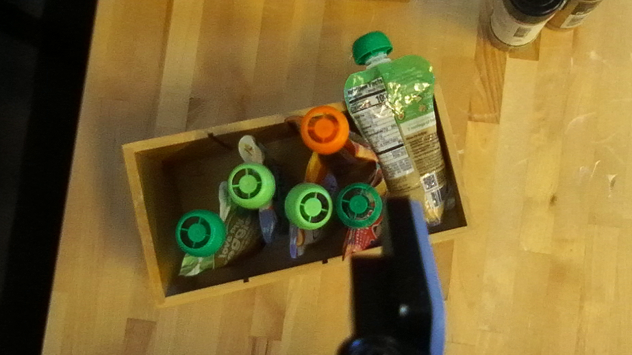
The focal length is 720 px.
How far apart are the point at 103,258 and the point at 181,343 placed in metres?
0.105

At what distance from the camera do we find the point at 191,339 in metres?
0.641

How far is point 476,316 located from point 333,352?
12.8cm

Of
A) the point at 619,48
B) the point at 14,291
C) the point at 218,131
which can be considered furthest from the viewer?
the point at 14,291

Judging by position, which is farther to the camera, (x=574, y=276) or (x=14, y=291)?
(x=14, y=291)

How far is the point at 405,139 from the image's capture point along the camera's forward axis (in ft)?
1.914

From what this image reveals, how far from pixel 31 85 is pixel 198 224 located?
41.4 centimetres

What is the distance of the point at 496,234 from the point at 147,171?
1.001 feet

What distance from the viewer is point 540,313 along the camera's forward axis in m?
0.619

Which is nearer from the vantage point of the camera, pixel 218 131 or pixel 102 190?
pixel 218 131

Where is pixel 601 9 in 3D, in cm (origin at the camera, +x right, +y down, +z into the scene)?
(25.6, -15.1, 64.2)

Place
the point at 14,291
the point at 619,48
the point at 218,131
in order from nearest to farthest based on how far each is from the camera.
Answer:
the point at 218,131
the point at 619,48
the point at 14,291

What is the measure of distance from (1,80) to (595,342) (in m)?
0.688

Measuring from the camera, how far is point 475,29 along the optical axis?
649mm

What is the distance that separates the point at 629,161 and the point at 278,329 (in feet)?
1.121

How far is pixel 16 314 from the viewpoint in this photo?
91.6 centimetres

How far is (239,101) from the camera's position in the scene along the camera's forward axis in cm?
65.8

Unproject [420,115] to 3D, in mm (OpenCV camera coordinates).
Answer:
(85, -50, 581)

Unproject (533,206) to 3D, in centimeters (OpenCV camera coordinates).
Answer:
(19.1, 2.5, 62.9)

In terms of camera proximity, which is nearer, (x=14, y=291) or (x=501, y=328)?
(x=501, y=328)

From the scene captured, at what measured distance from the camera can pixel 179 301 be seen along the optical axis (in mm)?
574

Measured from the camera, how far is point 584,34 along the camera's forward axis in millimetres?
641

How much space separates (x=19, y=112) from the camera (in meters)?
0.873
